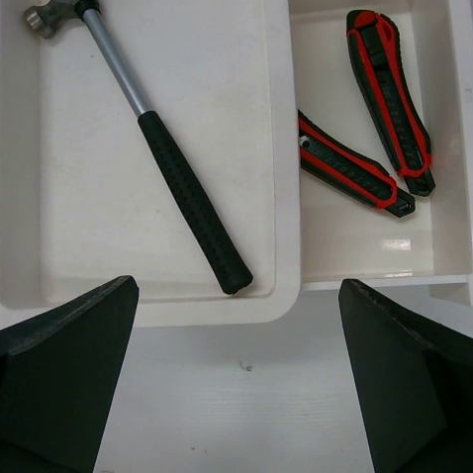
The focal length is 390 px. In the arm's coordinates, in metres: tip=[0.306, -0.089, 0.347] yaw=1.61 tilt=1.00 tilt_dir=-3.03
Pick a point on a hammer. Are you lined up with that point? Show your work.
Hammer: pixel (45, 18)
Going straight down, the gripper lands at: (260, 285)
Offset right in the picture: about -0.148 m
Offset up in the picture: about 0.182 m
Picture right, in the arm's axes = (cos(yaw), sin(yaw)) = (cos(1.61), sin(1.61)) = (-0.039, 0.999)
Picture up, in the arm's axes = (-sin(yaw), cos(yaw)) = (-0.999, -0.039)
Move = offset right * picture right + offset up * picture up = -0.148 * (-0.039, 0.999) + 0.182 * (-0.999, -0.039) = (-0.176, -0.155) m
Target = tip + move = (0.306, -0.089) + (-0.176, -0.155) = (0.130, -0.244) m
Distance to move = sqrt((-0.176)^2 + (-0.155)^2) = 0.235 m
Lined up (within 0.02 m)? 0.235 >= 0.02, so no
